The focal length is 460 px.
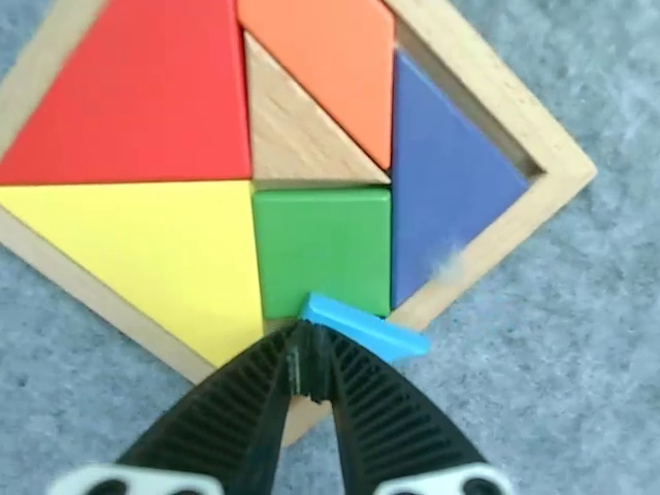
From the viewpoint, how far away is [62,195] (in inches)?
4.39

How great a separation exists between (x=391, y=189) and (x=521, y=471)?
0.10m

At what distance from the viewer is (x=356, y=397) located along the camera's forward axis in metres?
0.10

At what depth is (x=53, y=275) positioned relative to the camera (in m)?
0.12

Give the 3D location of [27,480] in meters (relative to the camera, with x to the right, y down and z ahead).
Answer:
(-0.105, 0.077, 0.153)

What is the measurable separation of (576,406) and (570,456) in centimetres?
1.9

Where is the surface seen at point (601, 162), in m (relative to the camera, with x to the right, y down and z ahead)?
(0.060, -0.020, 0.109)

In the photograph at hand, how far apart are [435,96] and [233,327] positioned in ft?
0.25

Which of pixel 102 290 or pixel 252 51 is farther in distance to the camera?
pixel 102 290

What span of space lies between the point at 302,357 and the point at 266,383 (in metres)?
0.01

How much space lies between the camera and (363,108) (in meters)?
0.10

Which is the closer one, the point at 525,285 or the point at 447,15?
the point at 447,15

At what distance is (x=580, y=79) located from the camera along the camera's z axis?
10.2 cm

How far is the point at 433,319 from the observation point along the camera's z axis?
127 millimetres

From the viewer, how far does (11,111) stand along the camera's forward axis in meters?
0.10

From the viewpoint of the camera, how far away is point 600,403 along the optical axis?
136mm

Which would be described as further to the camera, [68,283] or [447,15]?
[68,283]
